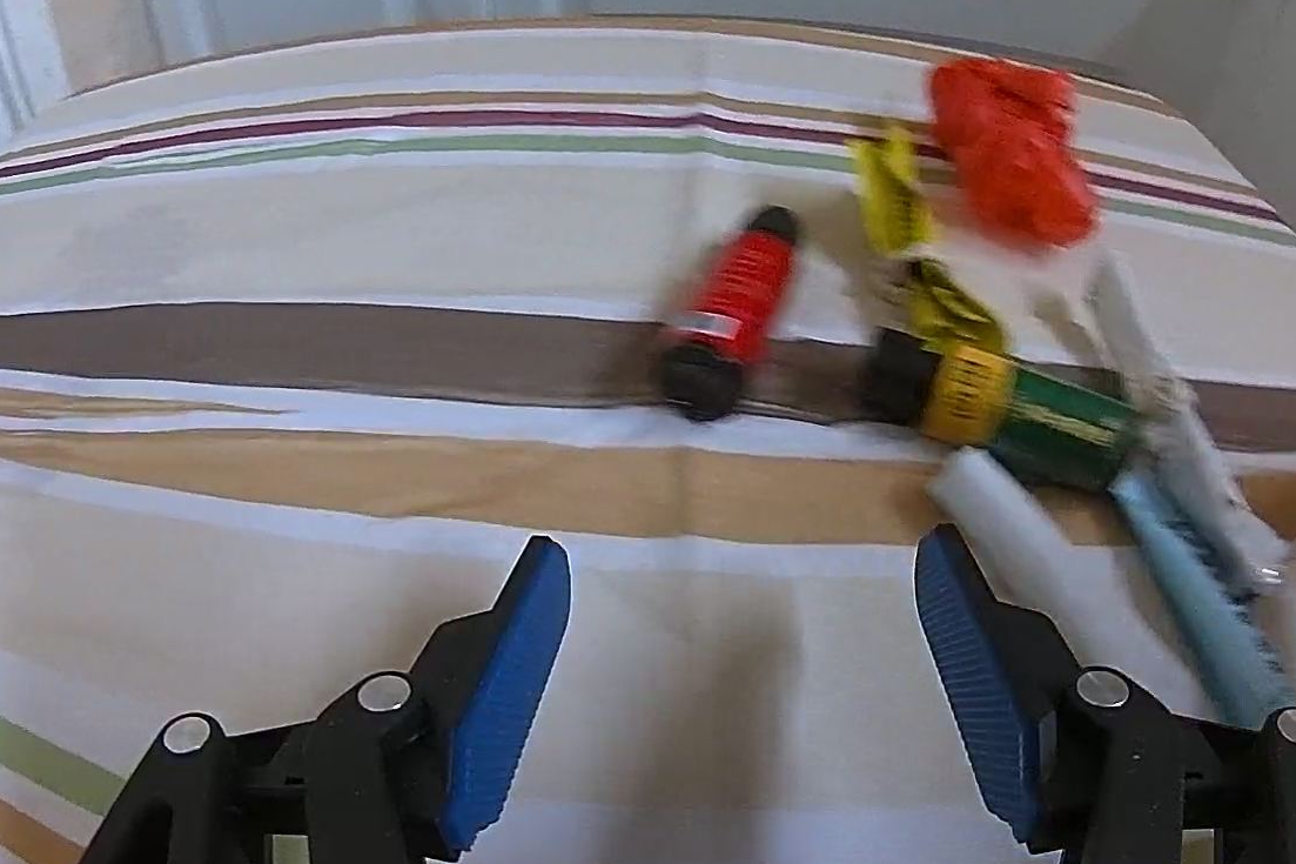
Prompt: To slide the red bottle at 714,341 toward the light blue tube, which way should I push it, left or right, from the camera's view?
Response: right

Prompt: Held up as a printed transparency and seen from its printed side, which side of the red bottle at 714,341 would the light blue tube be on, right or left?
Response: right

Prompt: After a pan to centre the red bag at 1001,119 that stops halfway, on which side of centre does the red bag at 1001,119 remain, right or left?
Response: right

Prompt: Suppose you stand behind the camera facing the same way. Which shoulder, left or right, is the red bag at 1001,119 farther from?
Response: left

